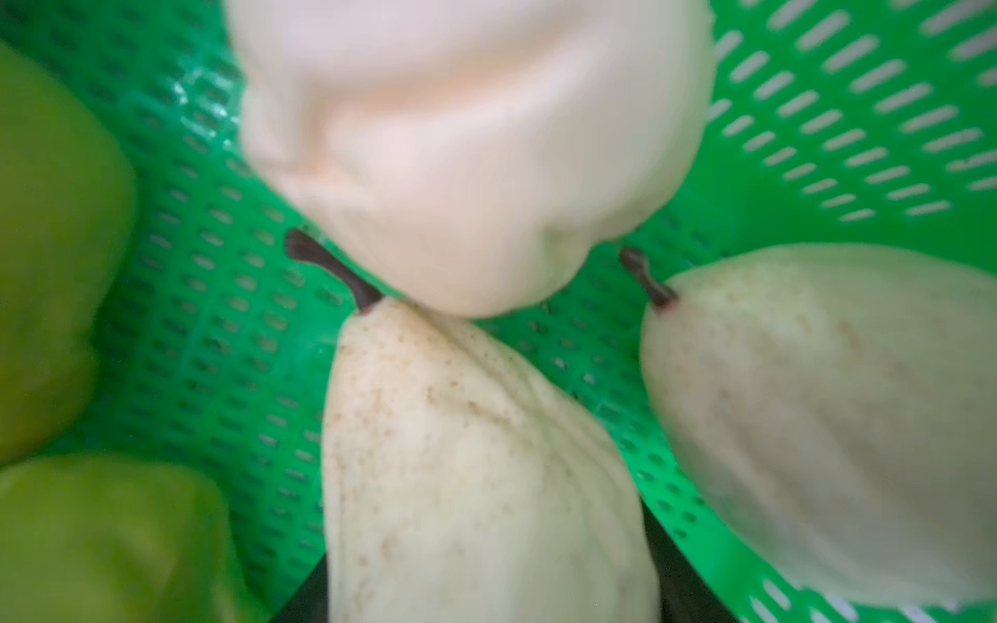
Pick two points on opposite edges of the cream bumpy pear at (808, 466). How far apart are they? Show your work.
Real size ~ 6.8 cm
Endpoints: (808, 244), (808, 586)
Size in the image = 586 - 244 = 342 px
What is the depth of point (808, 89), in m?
0.078
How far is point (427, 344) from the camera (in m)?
0.065
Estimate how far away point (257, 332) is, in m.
0.100
